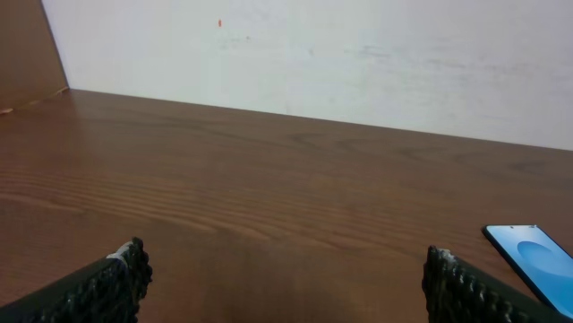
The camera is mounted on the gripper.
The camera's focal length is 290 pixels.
| jaw tips to the phone forward along the gripper's axis | 0.168 m. |
| the phone L/R of the fingertips | Right. |
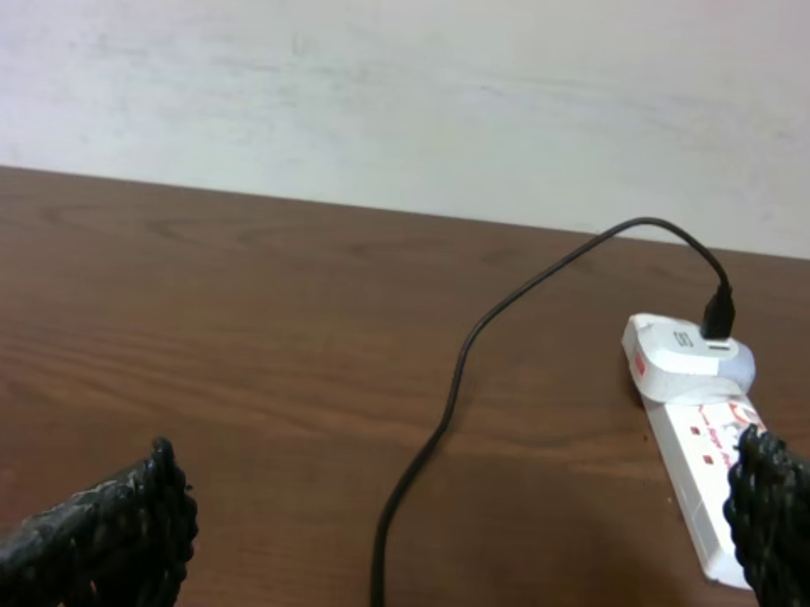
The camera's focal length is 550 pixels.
| jaw tips to the white adapter forward along the gripper's axis | 0.209 m. |
| the white adapter L/R of the fingertips | Right. |
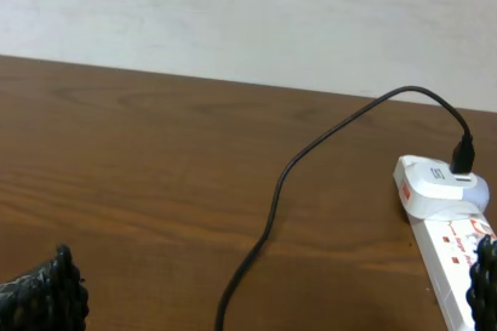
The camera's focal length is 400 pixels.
| jaw tips to the white adapter forward along the gripper's axis | 0.209 m. |
| the white adapter L/R of the fingertips | Right. |
